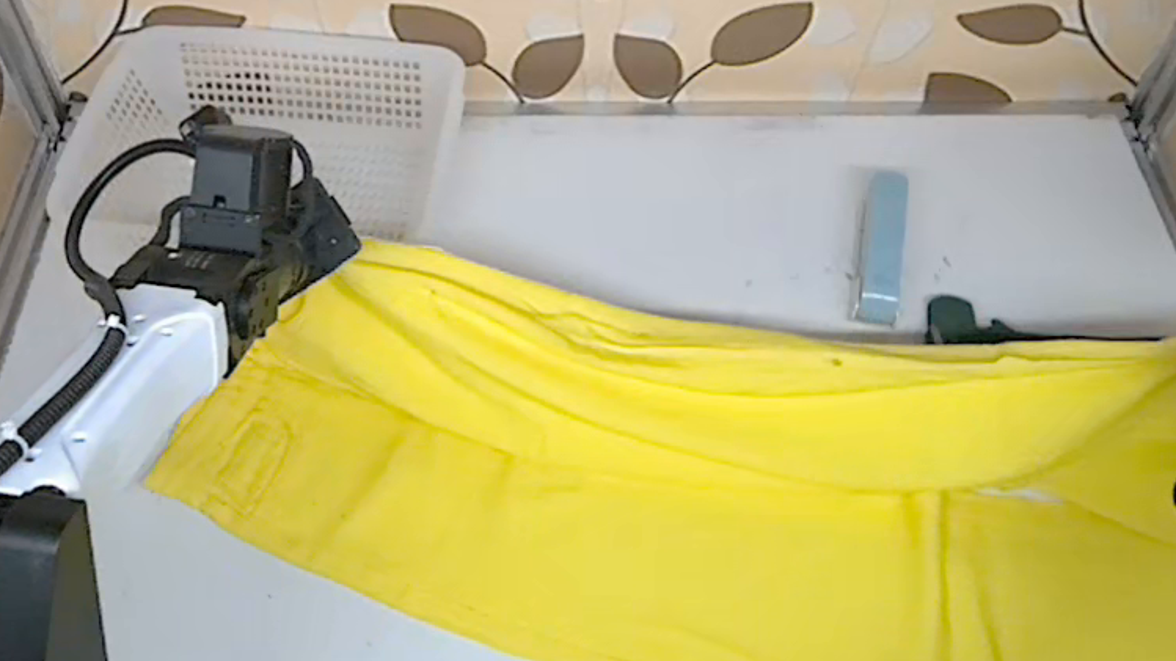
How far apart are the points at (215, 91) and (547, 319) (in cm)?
48.3
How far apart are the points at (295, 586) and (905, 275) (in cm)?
60.2
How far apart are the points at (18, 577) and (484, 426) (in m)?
0.54
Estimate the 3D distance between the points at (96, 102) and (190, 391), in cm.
57.2
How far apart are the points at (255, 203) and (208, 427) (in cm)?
34.8
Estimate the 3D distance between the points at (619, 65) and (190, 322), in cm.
70.9
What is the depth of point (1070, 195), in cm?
116.8
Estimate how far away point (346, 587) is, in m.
0.90
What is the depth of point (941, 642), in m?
0.87
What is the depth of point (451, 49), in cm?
114.3
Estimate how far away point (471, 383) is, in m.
0.95
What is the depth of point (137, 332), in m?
0.60
